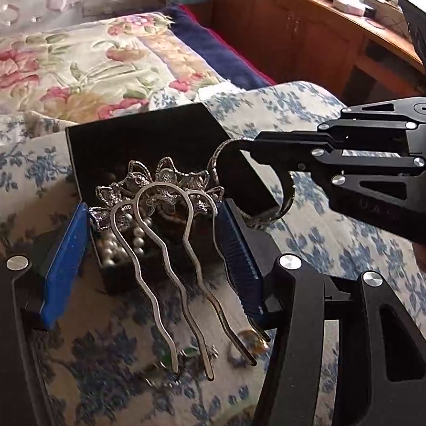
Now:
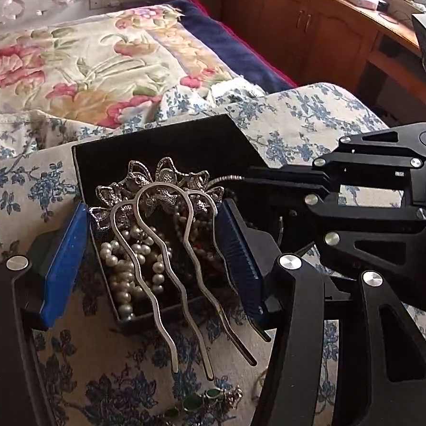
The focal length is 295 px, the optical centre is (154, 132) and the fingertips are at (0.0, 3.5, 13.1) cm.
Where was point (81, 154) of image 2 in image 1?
[74, 141]
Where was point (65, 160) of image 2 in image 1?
[59, 145]
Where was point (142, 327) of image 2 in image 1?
[126, 288]
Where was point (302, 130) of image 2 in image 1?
[276, 122]
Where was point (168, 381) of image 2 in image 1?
[148, 339]
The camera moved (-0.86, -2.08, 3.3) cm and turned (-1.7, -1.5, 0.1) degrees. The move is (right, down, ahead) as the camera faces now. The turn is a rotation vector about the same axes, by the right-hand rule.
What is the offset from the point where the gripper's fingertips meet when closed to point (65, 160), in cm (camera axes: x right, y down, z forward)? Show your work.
In image 1: (59, 145)
Lens distortion: small
Corrected for the turn = (59, 145) rotated by (1.7, 1.5, -0.1) degrees = (68, 136)
Parallax in y = 136 - 160 = -24 px
Pixels from centre = 136 - 132 = 4 px
Depth = (focal length · move down - pixels from centre · move ahead) / parallax = (295 · (-2.08) - 4 · 3.3) / (-24) = (-613.6 - 13.2) / (-24) = -626.8 / (-24) = 26.1 cm
Right of the camera ≈ -8.2 cm
Down from the camera ≈ 2.6 cm
Offset = (right, down, depth) - fingertips = (-8.2, 2.6, 26.1) - (0.0, 3.5, 13.1) = (-8.2, -0.9, 13.0) cm
Between the fingers? no
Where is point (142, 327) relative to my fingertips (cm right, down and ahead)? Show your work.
In image 1: (126, 288)
Lens distortion: too large to triangulate
Estimated depth ≈ 14.6 cm
Right of the camera ≈ -0.7 cm
Down from the camera ≈ 11.5 cm
Offset = (right, down, depth) - fingertips = (-0.7, 11.5, 14.6) - (0.0, 3.5, 13.1) = (-0.7, 8.0, 1.5) cm
Between the fingers? no
